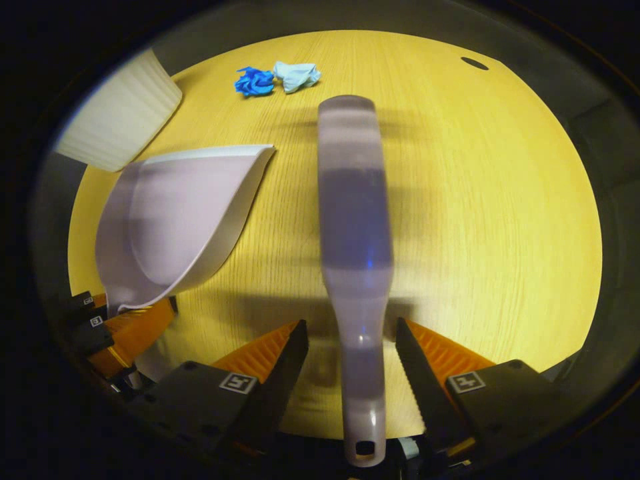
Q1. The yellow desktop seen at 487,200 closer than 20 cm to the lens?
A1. yes

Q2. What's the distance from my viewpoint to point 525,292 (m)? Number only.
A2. 0.101

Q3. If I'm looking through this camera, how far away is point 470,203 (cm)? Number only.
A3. 11.8

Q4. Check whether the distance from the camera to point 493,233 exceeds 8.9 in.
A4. no

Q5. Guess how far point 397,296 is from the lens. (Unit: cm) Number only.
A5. 12.2

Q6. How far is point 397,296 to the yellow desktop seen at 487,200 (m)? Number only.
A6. 0.103

